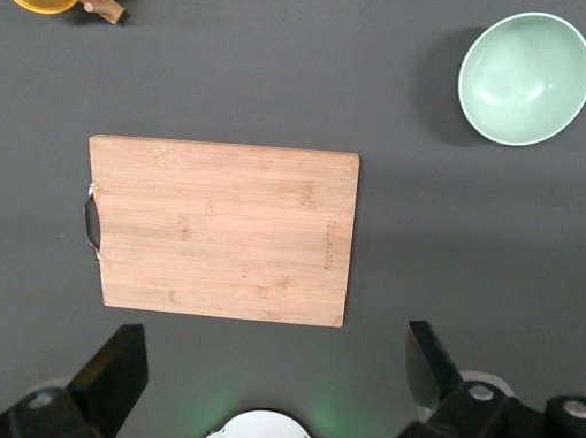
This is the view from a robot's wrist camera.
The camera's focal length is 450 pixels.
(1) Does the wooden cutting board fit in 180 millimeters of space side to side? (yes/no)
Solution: no
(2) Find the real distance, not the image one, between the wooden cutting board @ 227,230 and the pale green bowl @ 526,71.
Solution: 399 millimeters
